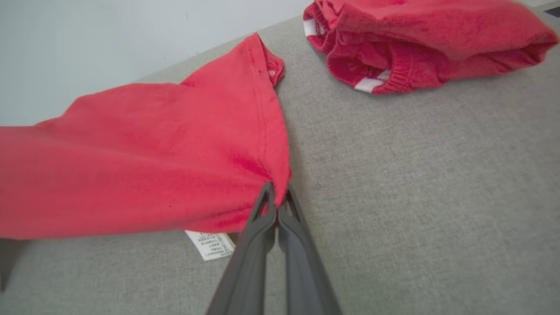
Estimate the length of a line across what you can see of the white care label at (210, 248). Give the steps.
Real span ≈ 1.8 cm
Endpoints: (210, 260), (211, 233)
Span in the image = √((211 - 210)² + (260 - 233)²) = 27 px
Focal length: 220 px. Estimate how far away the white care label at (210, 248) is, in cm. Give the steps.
Depth = focal length × real span / span in the image = 220 × 1.8 / 27 = 14.7 cm
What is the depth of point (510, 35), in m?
0.12
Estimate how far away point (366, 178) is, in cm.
14.0
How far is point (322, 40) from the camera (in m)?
0.23
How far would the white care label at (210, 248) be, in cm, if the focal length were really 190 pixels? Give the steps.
Depth = focal length × real span / span in the image = 190 × 1.8 / 27 = 12.7 cm
